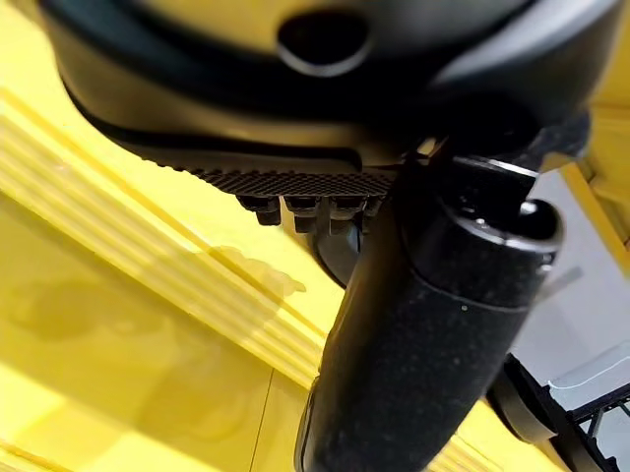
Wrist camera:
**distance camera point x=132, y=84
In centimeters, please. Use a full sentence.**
The image puts point x=132, y=84 at a depth of 5.0 centimetres.

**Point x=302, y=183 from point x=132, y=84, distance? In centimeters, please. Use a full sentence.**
Measured point to point, point x=302, y=183 and point x=132, y=84 are 4.2 centimetres apart.

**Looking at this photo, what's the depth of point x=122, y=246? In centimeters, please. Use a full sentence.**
The camera sees point x=122, y=246 at a depth of 20.4 centimetres.

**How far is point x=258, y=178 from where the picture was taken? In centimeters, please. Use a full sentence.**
The distance from the camera to point x=258, y=178 is 7.9 centimetres.

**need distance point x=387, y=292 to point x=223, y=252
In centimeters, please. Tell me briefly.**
Straight-line distance, point x=387, y=292 to point x=223, y=252: 17.4 centimetres.

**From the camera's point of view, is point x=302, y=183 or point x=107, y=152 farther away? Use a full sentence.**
Of point x=107, y=152 and point x=302, y=183, the more distant from the viewpoint is point x=107, y=152.

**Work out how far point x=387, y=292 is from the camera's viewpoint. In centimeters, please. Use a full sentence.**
In camera coordinates, point x=387, y=292 has a depth of 7.0 centimetres.

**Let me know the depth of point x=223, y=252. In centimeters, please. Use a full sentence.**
The depth of point x=223, y=252 is 21.9 centimetres.

